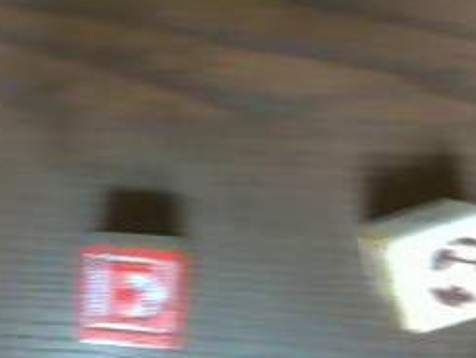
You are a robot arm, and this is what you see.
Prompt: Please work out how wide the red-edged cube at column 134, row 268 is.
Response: approx. 3.2 centimeters

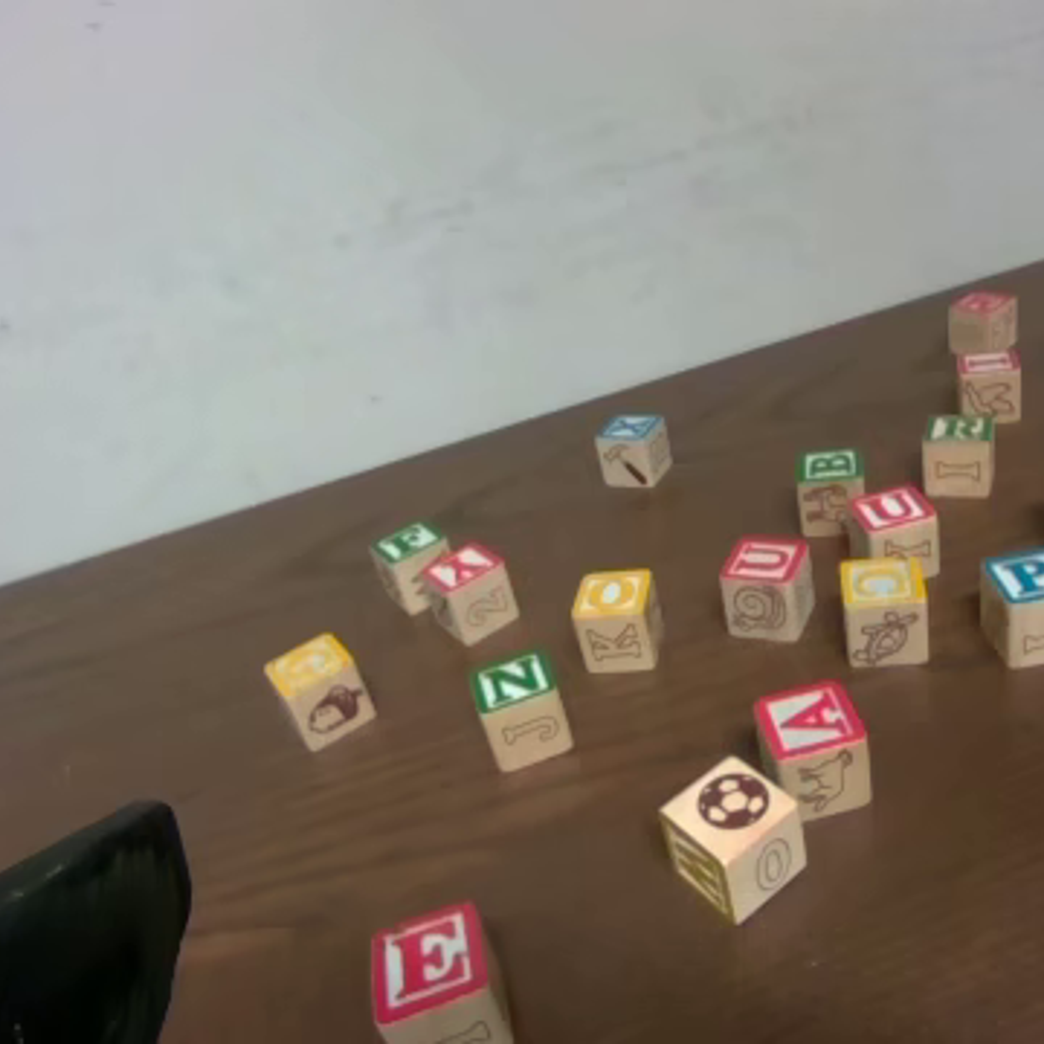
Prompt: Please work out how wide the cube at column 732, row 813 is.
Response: approx. 4.1 centimeters

